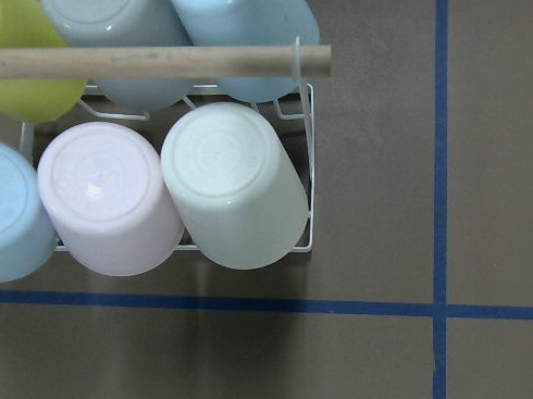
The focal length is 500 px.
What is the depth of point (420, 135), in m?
0.398
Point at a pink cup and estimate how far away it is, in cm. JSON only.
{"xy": [104, 195], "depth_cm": 23.4}
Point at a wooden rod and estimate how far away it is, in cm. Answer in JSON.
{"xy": [247, 61], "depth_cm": 22.4}
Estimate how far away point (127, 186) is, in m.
0.236
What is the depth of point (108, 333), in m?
0.383
